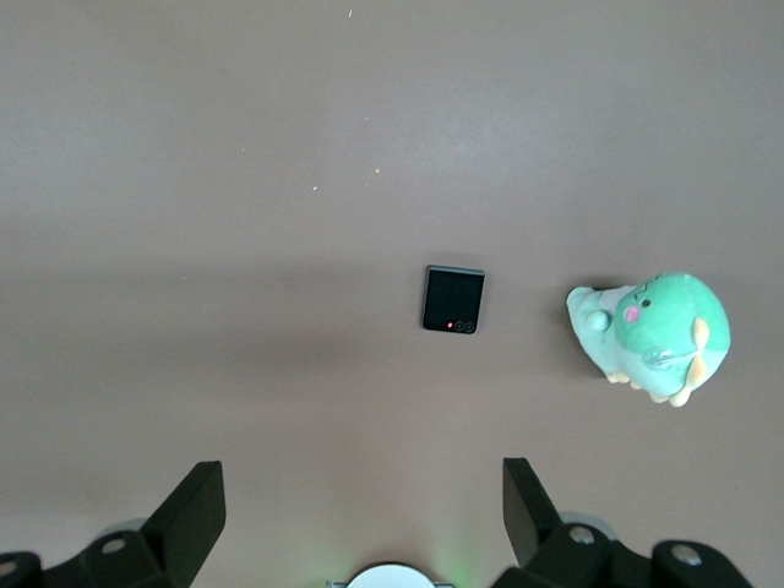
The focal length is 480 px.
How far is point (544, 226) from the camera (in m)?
0.597
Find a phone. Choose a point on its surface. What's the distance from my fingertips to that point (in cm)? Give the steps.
Where the fingertips would meet: at (363, 468), depth: about 16.4 cm
Phone: at (453, 298), depth: about 60.7 cm
Forward = object depth - fingertip depth = 60.7 - 16.4 = 44.3 cm
Right of the fingertips: about 8.6 cm
Down from the fingertips: about -5.7 cm
Distance = sqrt(forward^2 + right^2 + down^2) = sqrt(44.3^2 + 8.6^2 + (-5.7)^2) = 45.5 cm
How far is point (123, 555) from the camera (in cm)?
10.0
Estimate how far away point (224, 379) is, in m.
0.638
